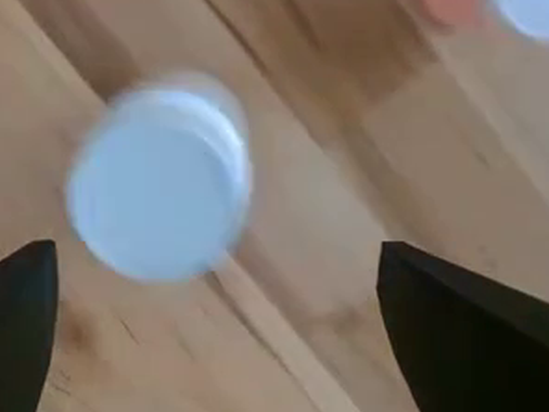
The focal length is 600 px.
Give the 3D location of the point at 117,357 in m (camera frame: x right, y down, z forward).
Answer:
(-0.056, 0.054, 0.211)

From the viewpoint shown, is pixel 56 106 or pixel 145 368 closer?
pixel 56 106

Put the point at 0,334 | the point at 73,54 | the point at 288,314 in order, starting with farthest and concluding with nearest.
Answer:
the point at 288,314
the point at 73,54
the point at 0,334

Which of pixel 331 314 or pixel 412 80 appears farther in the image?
pixel 331 314

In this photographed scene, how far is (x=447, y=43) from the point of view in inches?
7.25

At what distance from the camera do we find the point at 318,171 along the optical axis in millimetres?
194

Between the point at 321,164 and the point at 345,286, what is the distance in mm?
42

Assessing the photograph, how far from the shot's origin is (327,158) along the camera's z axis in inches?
7.59

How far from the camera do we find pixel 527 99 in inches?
7.50

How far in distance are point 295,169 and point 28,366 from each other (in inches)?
4.75

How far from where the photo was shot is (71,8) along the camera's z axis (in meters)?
0.173

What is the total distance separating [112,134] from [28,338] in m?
0.046

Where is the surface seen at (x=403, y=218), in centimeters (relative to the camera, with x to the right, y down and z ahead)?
(3.9, 0.3, 20.0)

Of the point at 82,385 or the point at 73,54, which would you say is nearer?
the point at 73,54

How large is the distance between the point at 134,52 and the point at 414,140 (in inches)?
3.53

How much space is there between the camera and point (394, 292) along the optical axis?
4.16 inches

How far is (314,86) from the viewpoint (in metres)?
0.186

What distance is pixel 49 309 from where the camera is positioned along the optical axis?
0.096 m

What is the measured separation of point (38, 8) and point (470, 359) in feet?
0.503

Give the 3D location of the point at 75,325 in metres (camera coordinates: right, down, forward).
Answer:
(-0.070, 0.042, 0.207)

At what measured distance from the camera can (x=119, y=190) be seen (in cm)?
11.9

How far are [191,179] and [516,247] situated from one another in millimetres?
126

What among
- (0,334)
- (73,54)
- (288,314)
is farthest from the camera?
(288,314)
